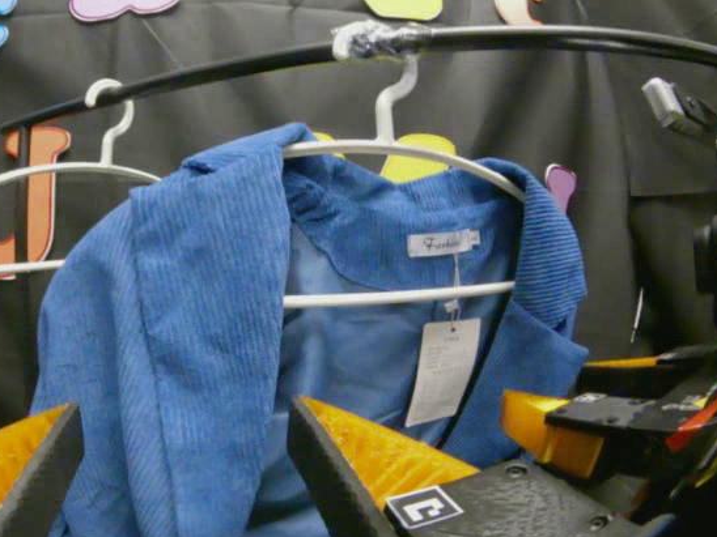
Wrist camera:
| the point at column 15, row 378 depth from viewpoint (m) | 0.53 |
| Distance (the point at column 336, row 446, the point at column 238, row 285) (m) | 0.09 |
| the point at column 336, row 446 distance from viewpoint (m) | 0.12 |
| real distance the point at column 305, row 278 to the point at column 20, row 386 (m) | 0.67 |
| nearer item, the point at column 238, row 285 vs the point at column 20, row 386 | point at column 238, row 285 |
| the point at column 444, row 22 camera range (m) | 0.68 |
| the point at column 195, row 182 depth value (m) | 0.17 |
